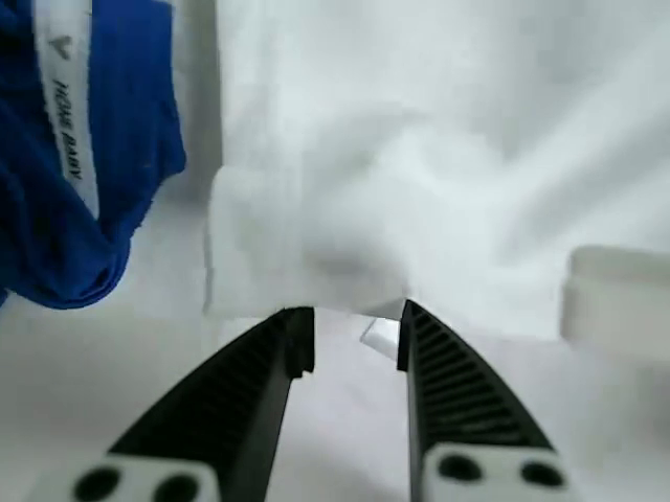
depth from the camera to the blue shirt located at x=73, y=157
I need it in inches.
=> 5.1 in
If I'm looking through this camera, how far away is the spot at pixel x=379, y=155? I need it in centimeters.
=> 14.1 cm
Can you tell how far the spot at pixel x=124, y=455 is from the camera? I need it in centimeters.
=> 8.5 cm
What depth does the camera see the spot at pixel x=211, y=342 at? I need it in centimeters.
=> 17.1 cm
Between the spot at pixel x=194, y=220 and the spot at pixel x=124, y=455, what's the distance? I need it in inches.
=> 3.3 in
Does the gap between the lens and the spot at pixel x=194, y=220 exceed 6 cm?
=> Yes
